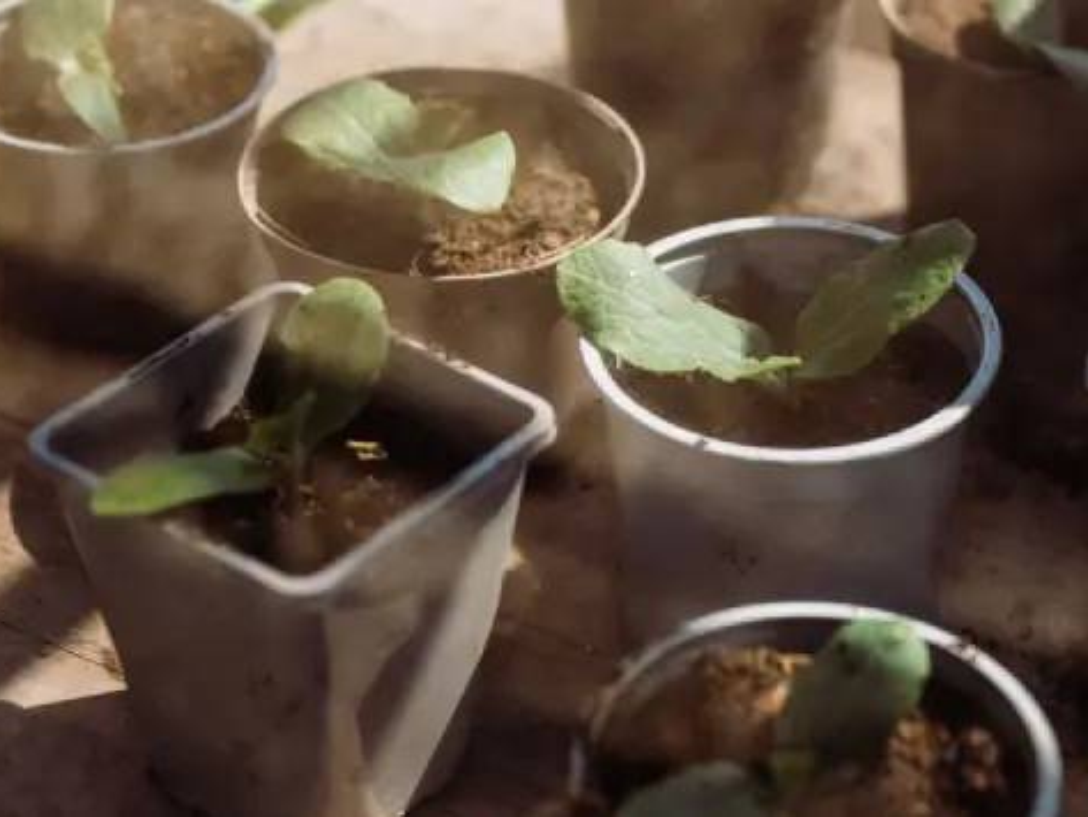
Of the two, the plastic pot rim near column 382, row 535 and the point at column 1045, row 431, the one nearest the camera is the plastic pot rim near column 382, row 535.
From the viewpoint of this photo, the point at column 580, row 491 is 88.4 centimeters away.
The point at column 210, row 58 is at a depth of 92.3 centimeters.
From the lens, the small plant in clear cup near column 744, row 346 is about 79.0 centimeters away.
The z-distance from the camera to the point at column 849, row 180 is 98.9 centimeters.
